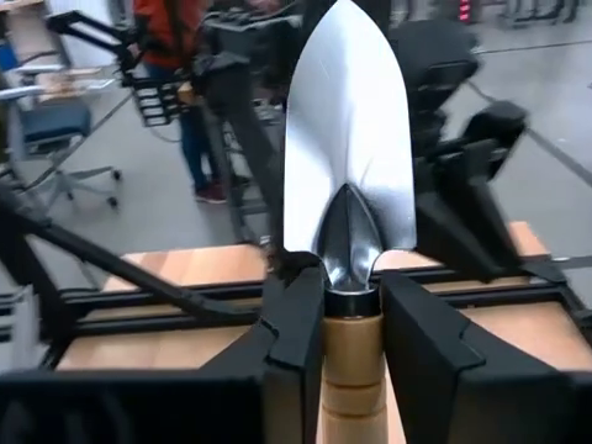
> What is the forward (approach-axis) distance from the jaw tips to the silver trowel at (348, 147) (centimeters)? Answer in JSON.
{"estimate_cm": 0.8}
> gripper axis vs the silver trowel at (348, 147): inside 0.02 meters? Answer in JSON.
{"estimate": false}
